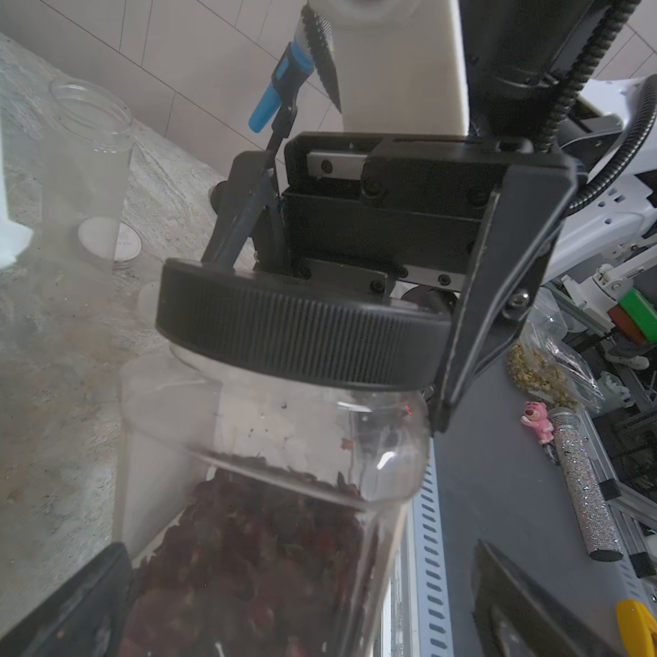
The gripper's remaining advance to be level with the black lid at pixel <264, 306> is 0.4 in.
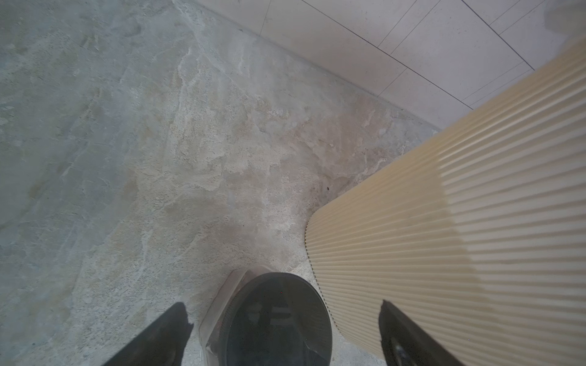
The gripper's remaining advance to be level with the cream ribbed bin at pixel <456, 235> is 1.5 in.
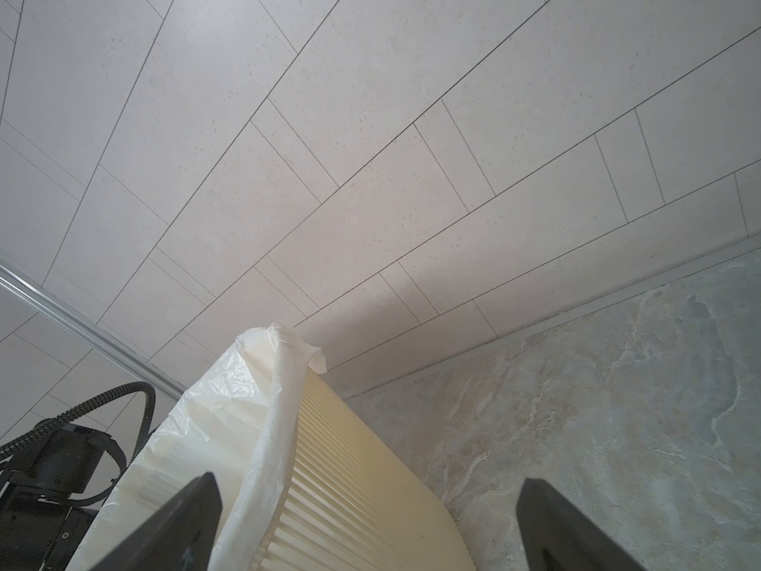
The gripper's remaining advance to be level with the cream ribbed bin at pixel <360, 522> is 2.9 in.
